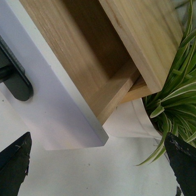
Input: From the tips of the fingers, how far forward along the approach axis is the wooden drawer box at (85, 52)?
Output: About 15.0cm along the axis.
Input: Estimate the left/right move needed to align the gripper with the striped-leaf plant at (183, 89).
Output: From here, 10.5cm right.
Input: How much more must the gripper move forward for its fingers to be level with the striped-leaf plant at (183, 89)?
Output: 8.5cm or so.
